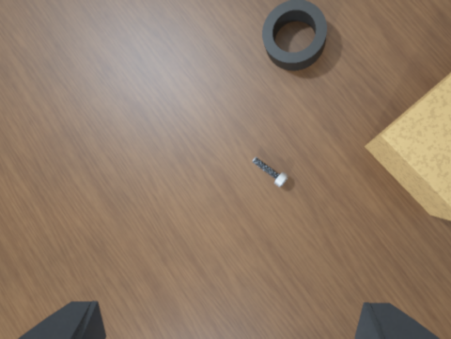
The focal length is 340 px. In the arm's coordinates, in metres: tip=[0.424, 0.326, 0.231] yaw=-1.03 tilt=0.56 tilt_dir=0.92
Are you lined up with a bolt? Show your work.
Bolt: pixel (272, 172)
Where the gripper would land: (280, 234)
Gap right in the picture: about -0.006 m
Gap up in the picture: about 0.049 m
Picture right, in the arm's axes = (cos(yaw), sin(yaw)) = (cos(-1.03), sin(-1.03)) = (0.515, -0.857)
Picture up, in the arm's axes = (-sin(yaw), cos(yaw)) = (0.857, 0.515)
Move = gap right * picture right + gap up * picture up = -0.006 * (0.515, -0.857) + 0.049 * (0.857, 0.515) = (0.039, 0.030) m
Target = tip + move = (0.424, 0.326) + (0.039, 0.030) = (0.463, 0.356) m
Length of the move = sqrt(0.039^2 + 0.030^2) = 0.049 m
Lined up (within 0.02 m)? 0.049 >= 0.02, so no
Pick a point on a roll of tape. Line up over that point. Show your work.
Roll of tape: pixel (286, 17)
Where the gripper would land: (280, 234)
Gap right in the picture: about 0.005 m
Gap up in the picture: about 0.168 m
Picture right, in the arm's axes = (cos(yaw), sin(yaw)) = (cos(-1.03), sin(-1.03)) = (0.515, -0.857)
Picture up, in the arm's axes = (-sin(yaw), cos(yaw)) = (0.857, 0.515)
Move = gap right * picture right + gap up * picture up = 0.005 * (0.515, -0.857) + 0.168 * (0.857, 0.515) = (0.147, 0.082) m
Target = tip + move = (0.424, 0.326) + (0.147, 0.082) = (0.571, 0.408) m
Length of the move = sqrt(0.147^2 + 0.082^2) = 0.168 m
Lined up before moving (within 0.02 m)? 0.168 >= 0.02, so no
